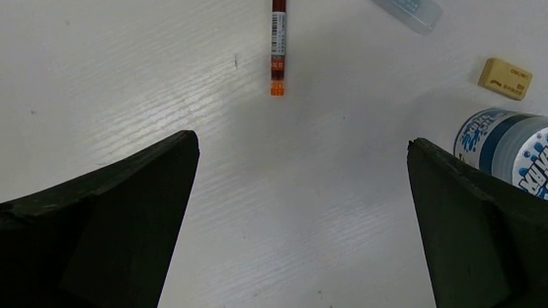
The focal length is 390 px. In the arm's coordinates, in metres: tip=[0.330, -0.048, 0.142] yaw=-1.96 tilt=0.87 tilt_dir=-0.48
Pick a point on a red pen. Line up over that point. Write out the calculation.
Red pen: at (279, 8)
Where the gripper would land: (289, 120)
Offset right in the image ≈ -0.008 m
Offset up in the image ≈ 0.077 m
Image right, in the arm's axes = (cos(yaw), sin(yaw)) = (cos(-1.96), sin(-1.96)) = (-0.379, -0.925)
Image up, in the arm's axes = (-sin(yaw), cos(yaw)) = (0.925, -0.379)
Move = offset right · image right + offset up · image up = -0.008 · (-0.379, -0.925) + 0.077 · (0.925, -0.379) = (0.074, -0.022) m
Goal = tip + move = (0.330, -0.048) + (0.074, -0.022) = (0.404, -0.070) m
Distance to move = √(0.074² + (-0.022)²) = 0.077 m
Lined up before the move (within 0.02 m)? 0.077 ≥ 0.02, so no
